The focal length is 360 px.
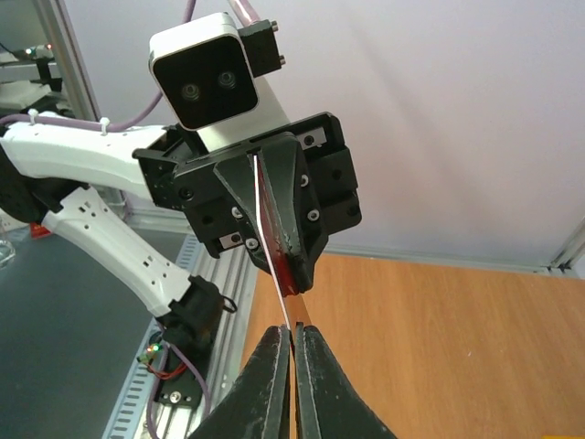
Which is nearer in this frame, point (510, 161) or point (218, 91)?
point (218, 91)

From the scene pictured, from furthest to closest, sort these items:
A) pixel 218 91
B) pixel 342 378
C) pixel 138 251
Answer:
pixel 138 251, pixel 218 91, pixel 342 378

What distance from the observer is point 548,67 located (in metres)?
0.549

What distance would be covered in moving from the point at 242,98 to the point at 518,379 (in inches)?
26.30

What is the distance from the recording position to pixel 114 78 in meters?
0.626

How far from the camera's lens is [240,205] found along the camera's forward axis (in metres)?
0.166

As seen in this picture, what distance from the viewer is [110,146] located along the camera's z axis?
33.2 cm

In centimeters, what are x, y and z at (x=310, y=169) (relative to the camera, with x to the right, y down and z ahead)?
(1.2, -2.7, 20.7)

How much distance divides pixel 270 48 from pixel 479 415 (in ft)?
2.036

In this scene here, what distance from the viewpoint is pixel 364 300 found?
69.4 centimetres

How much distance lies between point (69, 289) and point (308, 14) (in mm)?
640

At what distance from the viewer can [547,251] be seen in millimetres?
813

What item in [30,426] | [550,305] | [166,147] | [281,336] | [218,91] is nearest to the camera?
[281,336]

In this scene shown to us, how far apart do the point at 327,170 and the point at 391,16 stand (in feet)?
1.411

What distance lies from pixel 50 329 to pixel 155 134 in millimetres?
481

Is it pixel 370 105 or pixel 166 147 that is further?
pixel 370 105

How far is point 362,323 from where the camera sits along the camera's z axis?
657mm

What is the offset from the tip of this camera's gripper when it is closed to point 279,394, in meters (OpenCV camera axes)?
(-0.003, -0.003, -0.032)

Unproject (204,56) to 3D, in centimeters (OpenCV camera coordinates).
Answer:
(-3.7, -6.9, 15.3)

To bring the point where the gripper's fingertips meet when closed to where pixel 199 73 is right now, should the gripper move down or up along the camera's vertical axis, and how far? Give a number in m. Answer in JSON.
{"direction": "up", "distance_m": 0.097}

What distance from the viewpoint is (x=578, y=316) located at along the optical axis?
0.688 m

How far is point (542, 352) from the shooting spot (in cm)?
63.1

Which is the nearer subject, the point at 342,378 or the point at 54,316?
the point at 342,378

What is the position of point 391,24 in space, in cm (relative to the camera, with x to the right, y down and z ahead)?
(15.1, -28.6, 52.9)

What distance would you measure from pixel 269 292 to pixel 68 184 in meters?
0.399

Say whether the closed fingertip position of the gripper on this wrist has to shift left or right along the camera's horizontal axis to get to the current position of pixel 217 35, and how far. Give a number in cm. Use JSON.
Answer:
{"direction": "left", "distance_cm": 3.1}

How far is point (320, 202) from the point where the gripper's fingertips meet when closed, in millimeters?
128
